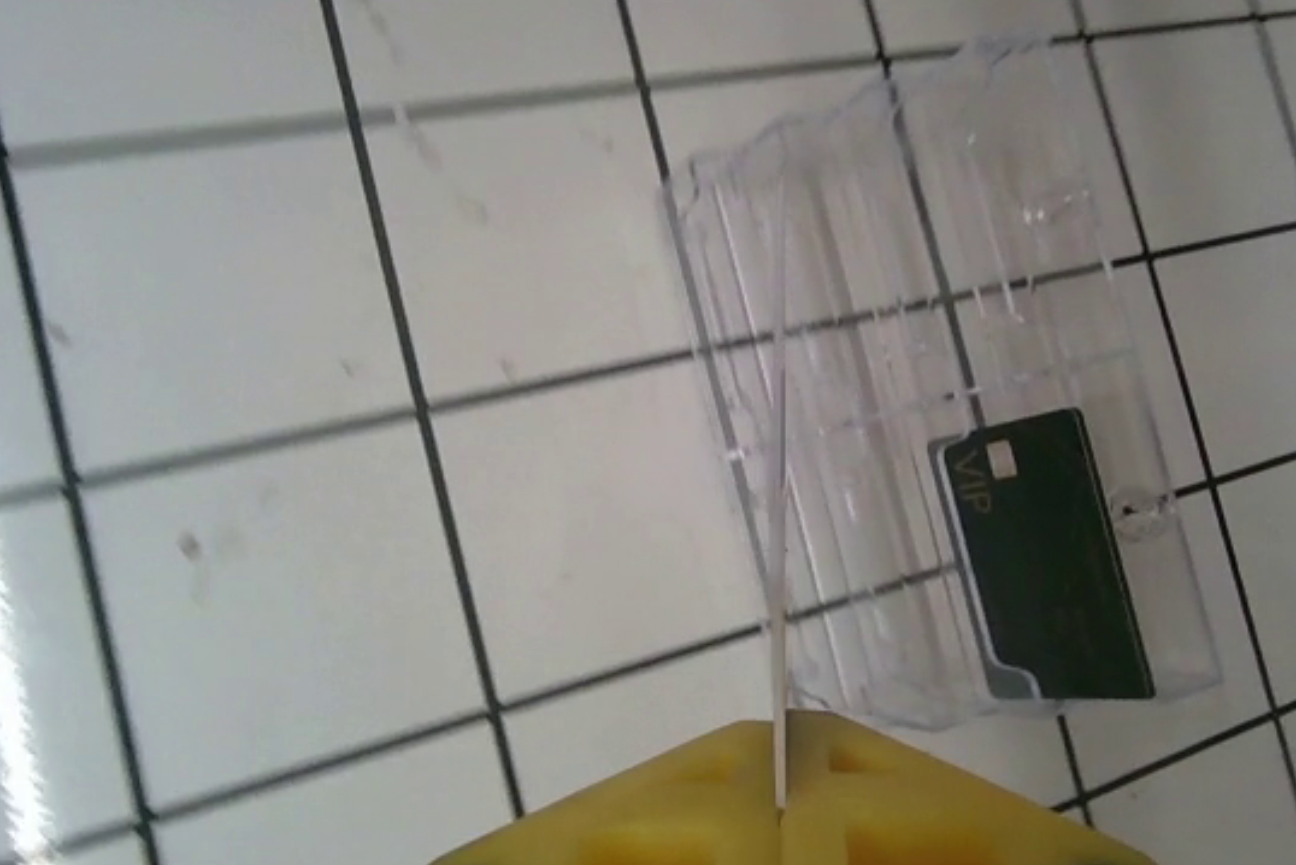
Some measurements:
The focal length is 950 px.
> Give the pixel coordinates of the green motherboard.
not in frame
